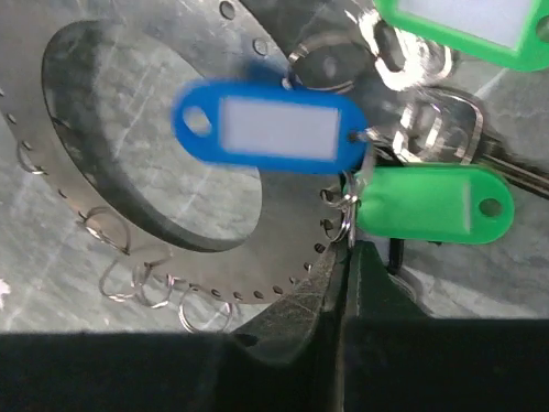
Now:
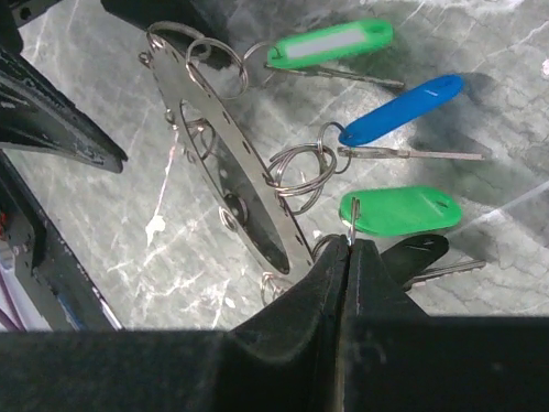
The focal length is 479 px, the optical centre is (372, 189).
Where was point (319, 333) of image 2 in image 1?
on the gripper
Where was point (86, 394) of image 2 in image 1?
on the gripper
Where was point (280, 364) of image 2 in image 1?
on the gripper
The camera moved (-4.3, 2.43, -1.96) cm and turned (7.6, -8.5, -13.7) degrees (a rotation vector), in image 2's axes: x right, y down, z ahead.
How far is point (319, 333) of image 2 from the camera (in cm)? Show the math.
Same point in image 1: it moves with the camera, so can't triangulate
Depth by eye ≈ 7.5 cm
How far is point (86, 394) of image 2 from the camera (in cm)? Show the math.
Same point in image 1: it moves with the camera, so can't triangulate
Depth by eye ≈ 3.1 cm
